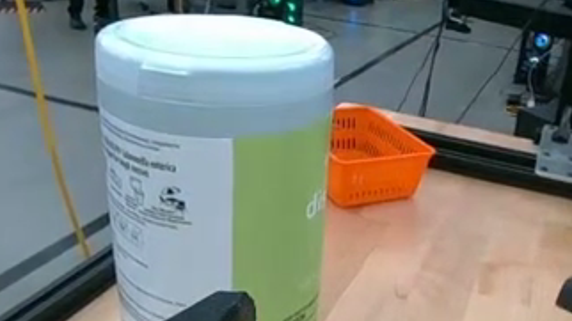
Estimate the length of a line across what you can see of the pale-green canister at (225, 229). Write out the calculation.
True size ≈ 10.1 cm
Edges: (111, 229), (324, 229)
Apparent size = 324 − 111 = 213 px
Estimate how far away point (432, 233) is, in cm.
55.5
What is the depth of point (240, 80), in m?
0.227
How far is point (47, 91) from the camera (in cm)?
321.6
